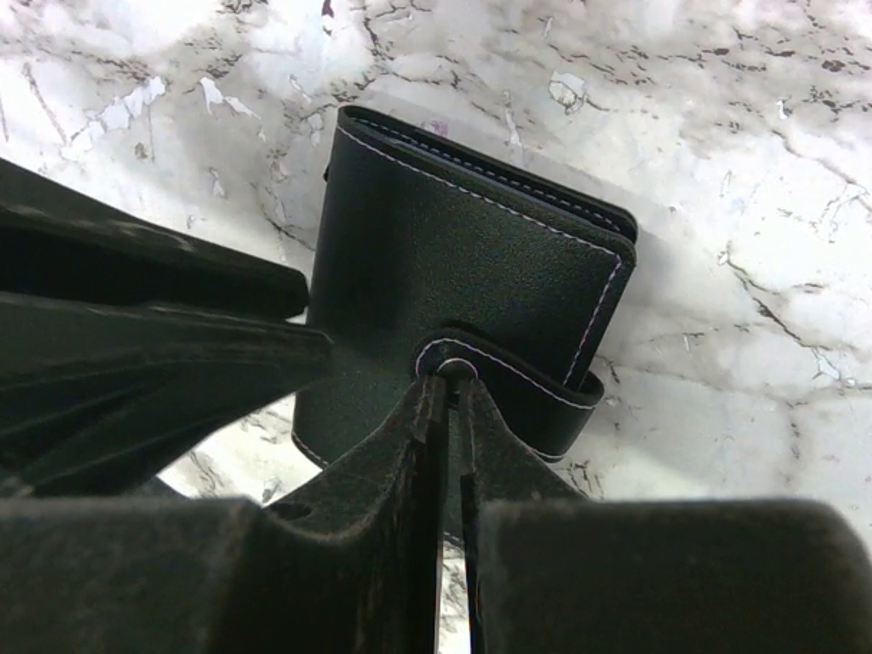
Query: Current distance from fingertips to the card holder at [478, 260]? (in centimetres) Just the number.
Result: 3.3
